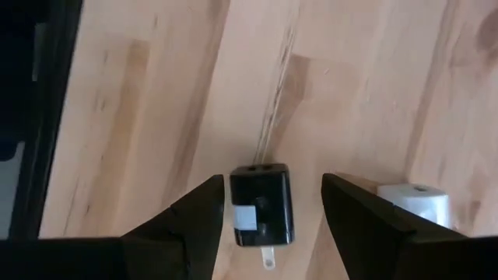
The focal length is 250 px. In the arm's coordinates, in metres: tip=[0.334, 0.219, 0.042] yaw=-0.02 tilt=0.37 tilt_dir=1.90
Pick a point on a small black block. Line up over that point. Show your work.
Small black block: pixel (261, 206)
Where the gripper would land: (281, 176)
Error right in the image ≈ -0.010 m
Error up in the image ≈ -0.016 m
Image right, in the arm's axes = (cos(yaw), sin(yaw)) = (cos(-0.02), sin(-0.02)) = (1.000, -0.020)
Image up, in the arm's axes = (-sin(yaw), cos(yaw)) = (0.020, 1.000)
Move = error right × image right + error up × image up = -0.010 × (1.000, -0.020) + (-0.016) × (0.020, 1.000) = (-0.010, -0.016) m
New position = tip + move = (0.334, 0.219) + (-0.010, -0.016) = (0.324, 0.203) m
Distance to move = √((-0.010)² + (-0.016)²) = 0.019 m
Lined up already (within 0.02 m)? 0.019 < 0.02, so yes
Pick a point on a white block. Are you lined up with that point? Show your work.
White block: pixel (415, 203)
Where the gripper would land: (281, 176)
Error right in the image ≈ 0.068 m
Error up in the image ≈ -0.014 m
Image right, in the arm's axes = (cos(yaw), sin(yaw)) = (cos(-0.02), sin(-0.02)) = (1.000, -0.020)
Image up, in the arm's axes = (-sin(yaw), cos(yaw)) = (0.020, 1.000)
Move = error right × image right + error up × image up = 0.068 × (1.000, -0.020) + (-0.014) × (0.020, 1.000) = (0.068, -0.015) m
New position = tip + move = (0.334, 0.219) + (0.068, -0.015) = (0.402, 0.204) m
Distance to move = √(0.068² + (-0.015)²) = 0.070 m
Lined up (within 0.02 m)? 0.070 ≥ 0.02, so no
